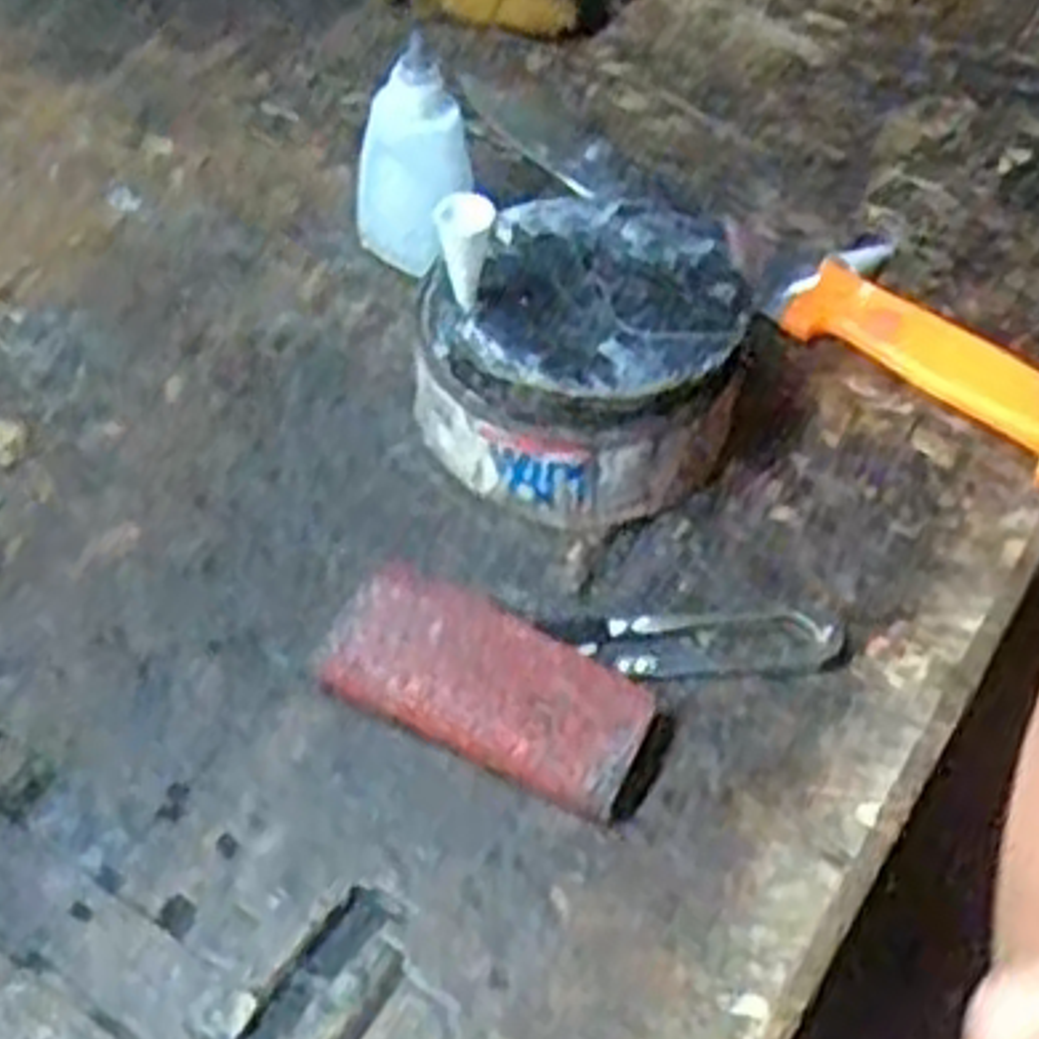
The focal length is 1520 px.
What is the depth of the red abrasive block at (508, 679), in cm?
42.2
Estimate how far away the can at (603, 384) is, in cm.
48.4
